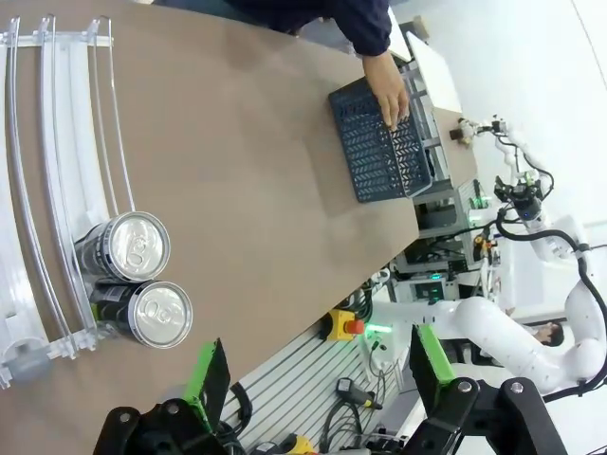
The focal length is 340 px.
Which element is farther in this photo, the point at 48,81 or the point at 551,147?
the point at 551,147

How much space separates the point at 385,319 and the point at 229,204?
661mm

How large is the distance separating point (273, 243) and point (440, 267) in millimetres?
2717

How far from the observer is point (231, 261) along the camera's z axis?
498 millimetres

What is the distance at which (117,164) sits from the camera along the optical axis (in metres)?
0.367

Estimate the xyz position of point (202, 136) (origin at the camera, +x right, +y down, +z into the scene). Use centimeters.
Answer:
(-16.0, -16.1, 47.6)

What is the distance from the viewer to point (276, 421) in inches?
27.63

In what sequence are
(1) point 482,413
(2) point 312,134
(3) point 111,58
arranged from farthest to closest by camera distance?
(2) point 312,134, (3) point 111,58, (1) point 482,413

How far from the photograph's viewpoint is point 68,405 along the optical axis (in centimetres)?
28.0

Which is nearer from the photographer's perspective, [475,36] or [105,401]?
[105,401]

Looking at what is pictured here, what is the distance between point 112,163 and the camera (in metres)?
0.361

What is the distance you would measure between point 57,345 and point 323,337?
2.217ft

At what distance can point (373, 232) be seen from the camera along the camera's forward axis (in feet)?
2.805

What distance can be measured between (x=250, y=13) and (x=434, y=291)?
2.917m

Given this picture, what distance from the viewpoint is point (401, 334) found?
0.958 meters

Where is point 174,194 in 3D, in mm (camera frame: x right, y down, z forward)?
(-181, -67, 432)

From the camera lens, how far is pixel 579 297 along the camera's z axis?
737 millimetres

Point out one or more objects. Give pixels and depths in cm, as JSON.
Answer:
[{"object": "dispenser rails", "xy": [57, 142], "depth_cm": 30.1}]
